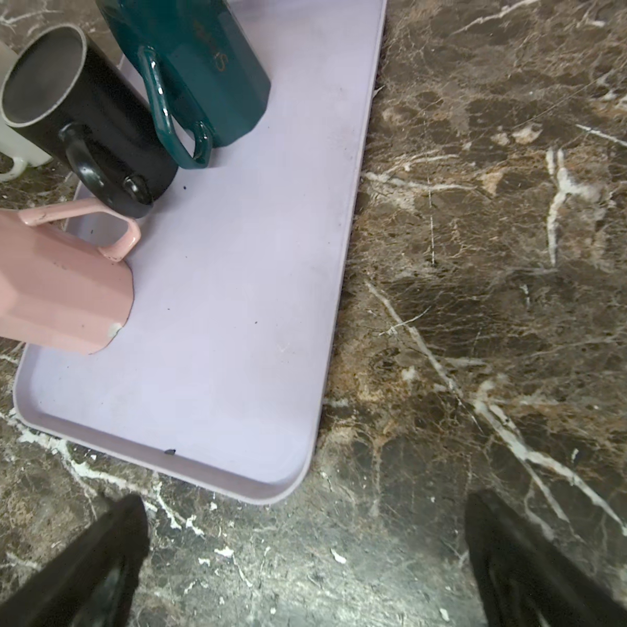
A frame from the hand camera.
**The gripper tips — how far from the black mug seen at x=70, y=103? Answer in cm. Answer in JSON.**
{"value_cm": 26.5}

